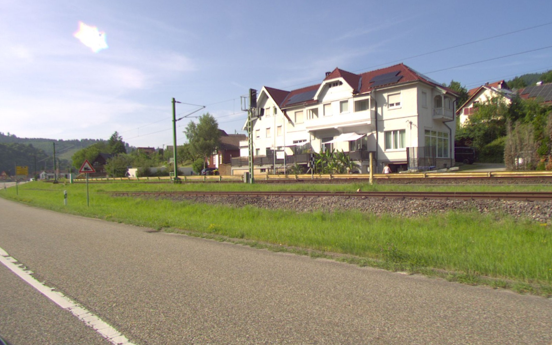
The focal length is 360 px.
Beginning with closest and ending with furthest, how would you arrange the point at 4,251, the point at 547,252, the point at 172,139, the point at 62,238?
the point at 547,252, the point at 4,251, the point at 62,238, the point at 172,139

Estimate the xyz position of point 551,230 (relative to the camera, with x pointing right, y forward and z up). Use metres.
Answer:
(5.87, 7.30, -1.21)

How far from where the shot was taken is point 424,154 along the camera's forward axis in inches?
1358

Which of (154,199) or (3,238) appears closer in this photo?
(3,238)

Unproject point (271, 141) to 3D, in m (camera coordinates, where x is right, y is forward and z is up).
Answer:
(-0.61, 48.98, 4.02)

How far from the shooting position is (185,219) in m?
13.1

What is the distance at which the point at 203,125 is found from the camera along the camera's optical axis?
6677cm

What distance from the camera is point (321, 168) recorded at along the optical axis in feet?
119

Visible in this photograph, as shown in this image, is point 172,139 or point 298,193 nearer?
point 298,193

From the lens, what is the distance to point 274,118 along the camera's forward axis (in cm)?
4819

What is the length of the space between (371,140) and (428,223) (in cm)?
2917

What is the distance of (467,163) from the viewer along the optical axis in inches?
1576

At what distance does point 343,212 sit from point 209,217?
5.66 meters

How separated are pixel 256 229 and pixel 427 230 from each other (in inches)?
179

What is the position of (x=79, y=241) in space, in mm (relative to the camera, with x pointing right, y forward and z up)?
(-5305, 10068, -1827)

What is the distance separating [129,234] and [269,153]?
34.4 meters

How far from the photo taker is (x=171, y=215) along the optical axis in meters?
15.7

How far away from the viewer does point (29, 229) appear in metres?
13.3

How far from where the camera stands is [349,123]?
3792 centimetres

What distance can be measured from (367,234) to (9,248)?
28.4 ft

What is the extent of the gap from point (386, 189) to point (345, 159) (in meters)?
20.6

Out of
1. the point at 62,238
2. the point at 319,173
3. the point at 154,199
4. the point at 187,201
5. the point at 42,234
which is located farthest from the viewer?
the point at 319,173

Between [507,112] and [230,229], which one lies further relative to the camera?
[507,112]
